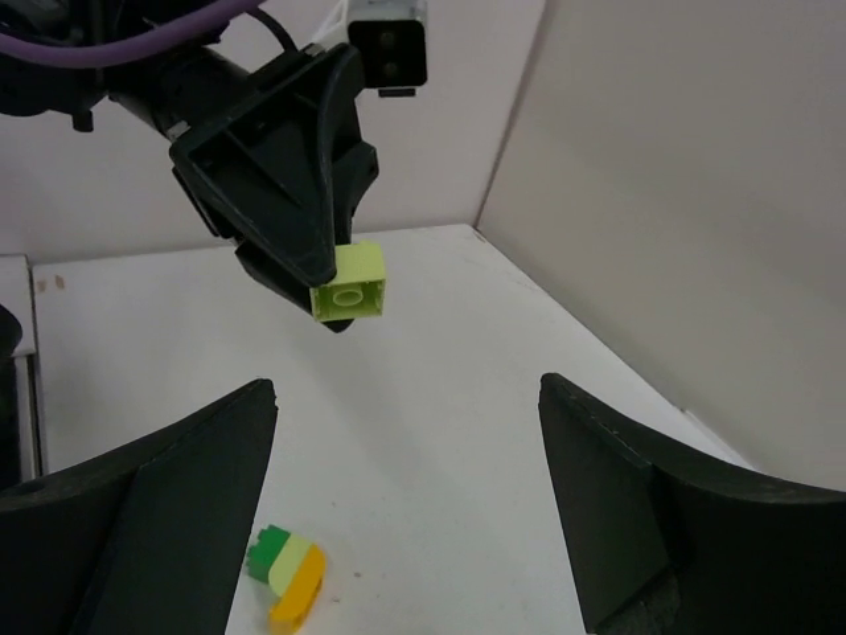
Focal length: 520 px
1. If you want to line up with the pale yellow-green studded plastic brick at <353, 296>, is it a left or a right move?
Looks like left.
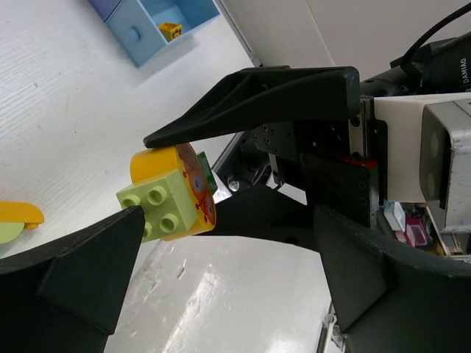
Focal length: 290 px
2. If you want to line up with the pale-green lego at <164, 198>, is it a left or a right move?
Looks like left.
